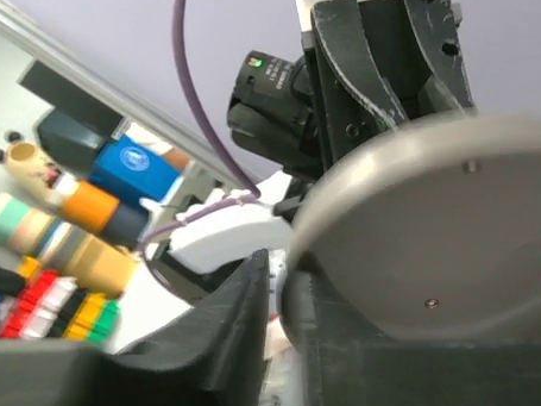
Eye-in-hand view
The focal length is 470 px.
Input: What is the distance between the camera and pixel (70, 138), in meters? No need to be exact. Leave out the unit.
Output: 2.41
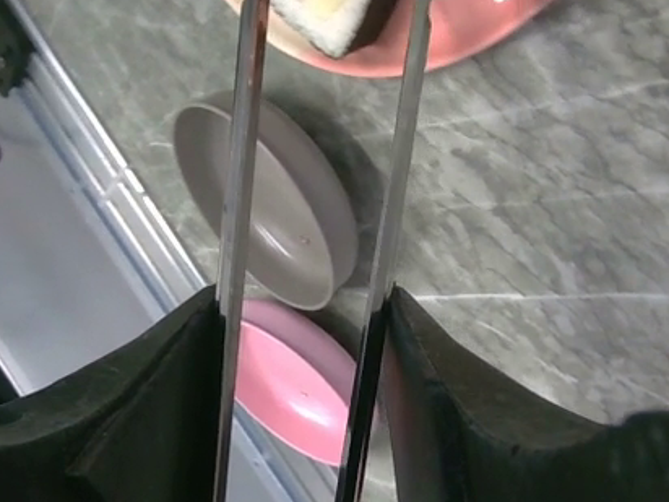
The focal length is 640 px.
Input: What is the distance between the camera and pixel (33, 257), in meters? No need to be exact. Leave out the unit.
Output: 0.59
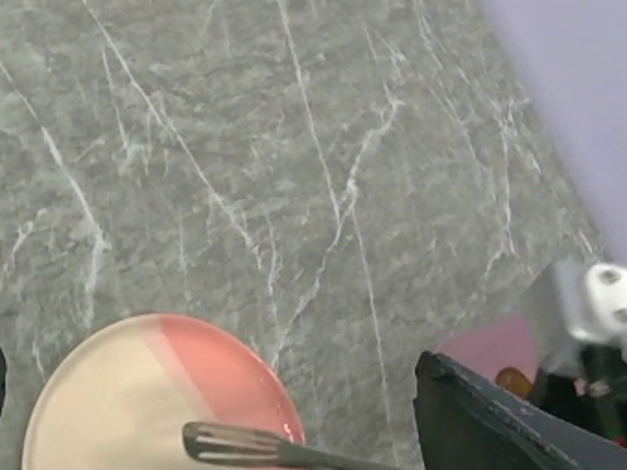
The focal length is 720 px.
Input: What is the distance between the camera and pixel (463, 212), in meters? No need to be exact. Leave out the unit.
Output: 0.77
